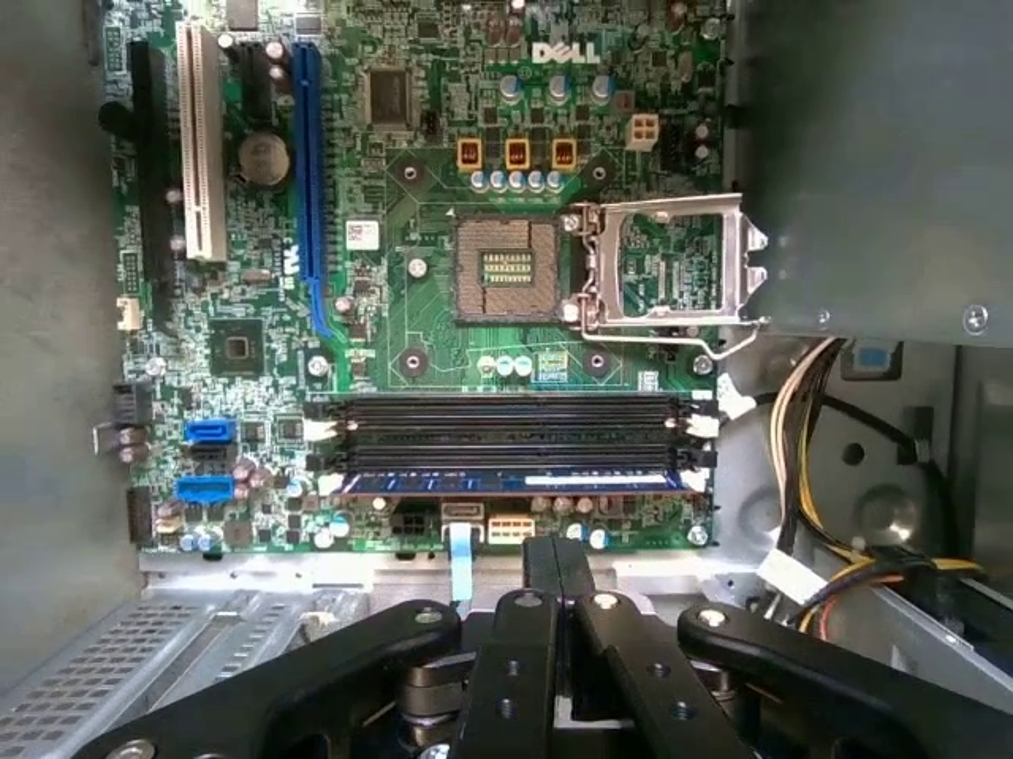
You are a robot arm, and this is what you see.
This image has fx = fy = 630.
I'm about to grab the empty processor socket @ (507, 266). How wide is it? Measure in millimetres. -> 40
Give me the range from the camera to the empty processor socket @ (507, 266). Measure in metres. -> 0.250
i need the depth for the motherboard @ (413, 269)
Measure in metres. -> 0.248
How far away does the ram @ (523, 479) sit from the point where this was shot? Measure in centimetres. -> 24.3
